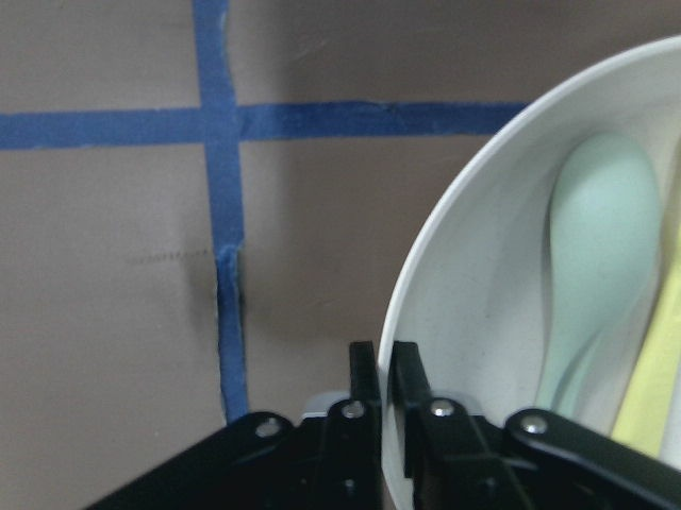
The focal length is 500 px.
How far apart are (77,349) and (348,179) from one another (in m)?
0.103

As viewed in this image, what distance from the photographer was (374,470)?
0.089 metres

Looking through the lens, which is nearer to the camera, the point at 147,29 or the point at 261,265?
the point at 147,29

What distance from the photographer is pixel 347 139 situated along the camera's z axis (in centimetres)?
15.4

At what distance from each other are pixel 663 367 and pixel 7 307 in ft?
0.735

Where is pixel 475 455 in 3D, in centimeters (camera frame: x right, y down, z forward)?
(2.2, 3.6, 8.9)

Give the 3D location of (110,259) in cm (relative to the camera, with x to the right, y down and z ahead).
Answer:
(-7.4, 0.2, 15.4)

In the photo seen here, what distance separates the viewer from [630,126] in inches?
6.35

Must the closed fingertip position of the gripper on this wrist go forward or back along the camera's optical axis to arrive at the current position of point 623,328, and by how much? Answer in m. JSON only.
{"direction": "forward", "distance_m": 0.021}

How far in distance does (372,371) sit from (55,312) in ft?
0.334

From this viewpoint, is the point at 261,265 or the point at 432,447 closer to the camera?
the point at 432,447

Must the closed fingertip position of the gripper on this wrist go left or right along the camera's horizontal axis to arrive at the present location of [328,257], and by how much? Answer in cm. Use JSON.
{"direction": "left", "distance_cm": 1.8}

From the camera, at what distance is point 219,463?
0.094 meters

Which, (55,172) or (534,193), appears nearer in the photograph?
(55,172)

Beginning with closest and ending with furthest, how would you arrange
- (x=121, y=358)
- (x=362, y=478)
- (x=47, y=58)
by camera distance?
1. (x=362, y=478)
2. (x=47, y=58)
3. (x=121, y=358)

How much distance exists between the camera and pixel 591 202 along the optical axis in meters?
0.163

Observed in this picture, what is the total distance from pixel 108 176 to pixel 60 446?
0.313 feet

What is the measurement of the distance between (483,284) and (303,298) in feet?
0.206

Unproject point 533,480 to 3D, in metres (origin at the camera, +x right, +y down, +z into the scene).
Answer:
(0.037, 0.046, 0.101)

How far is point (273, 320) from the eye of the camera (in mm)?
167

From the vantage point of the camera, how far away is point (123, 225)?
0.152m

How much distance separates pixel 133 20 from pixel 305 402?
13.2 centimetres

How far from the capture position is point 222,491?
0.299 ft

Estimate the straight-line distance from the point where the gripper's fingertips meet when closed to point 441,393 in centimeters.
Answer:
2.7

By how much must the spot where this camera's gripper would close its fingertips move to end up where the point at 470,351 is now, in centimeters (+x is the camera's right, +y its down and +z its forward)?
(3.2, -0.3, 1.9)

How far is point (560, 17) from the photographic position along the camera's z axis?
152 millimetres

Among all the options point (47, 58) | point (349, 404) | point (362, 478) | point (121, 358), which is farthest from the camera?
point (121, 358)
